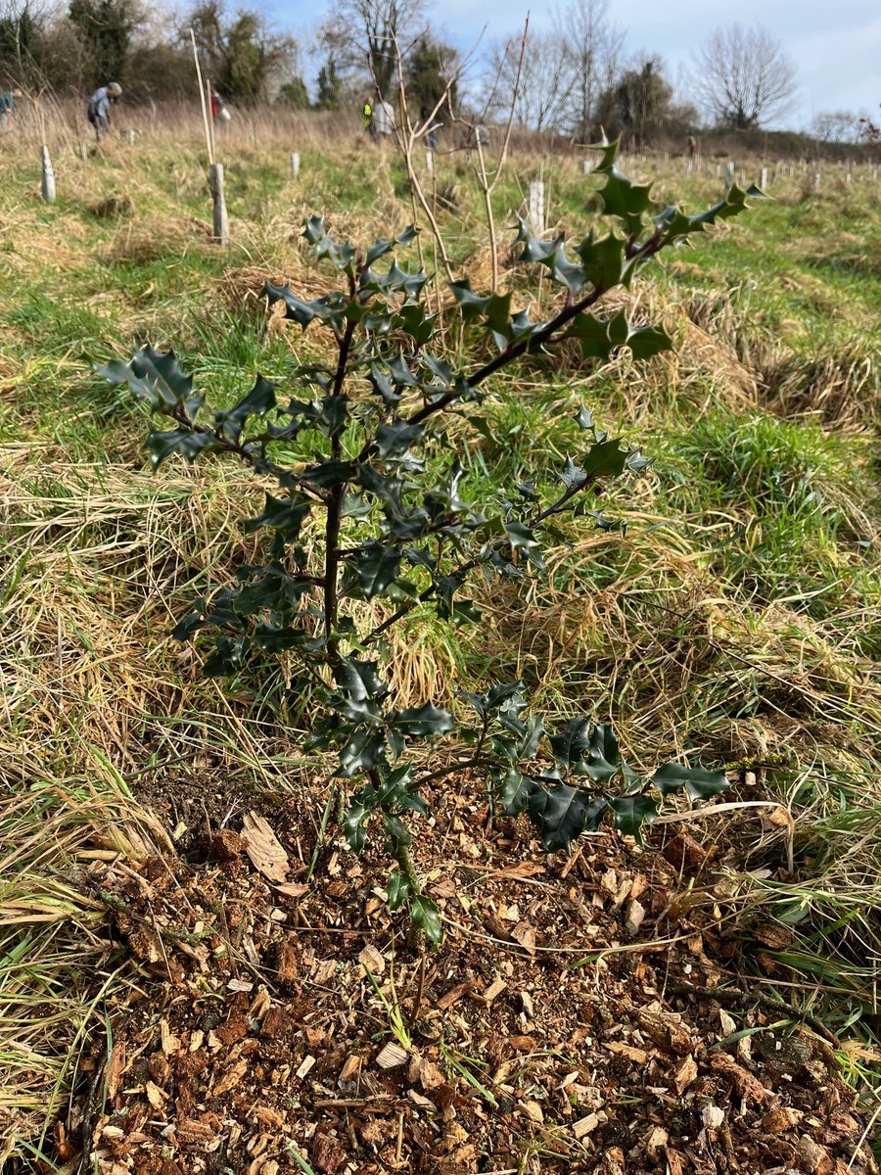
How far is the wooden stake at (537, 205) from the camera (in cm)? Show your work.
Opposite edges: (536, 180), (536, 236)
Actual size: about 34.5 cm
Size in pixels = 236 - 180 = 56 px
Focal length: about 760 px
Depth = focal length * actual size / size in pixels = 760 * 34.5 / 56 = 468.2 cm
